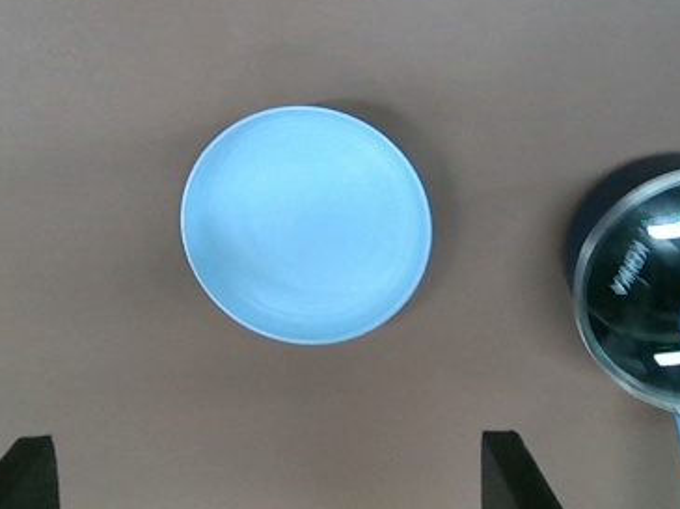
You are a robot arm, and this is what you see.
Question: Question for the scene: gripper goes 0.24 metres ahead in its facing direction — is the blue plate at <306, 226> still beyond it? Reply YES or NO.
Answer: YES.

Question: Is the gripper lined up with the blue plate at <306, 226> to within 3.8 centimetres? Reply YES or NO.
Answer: YES.

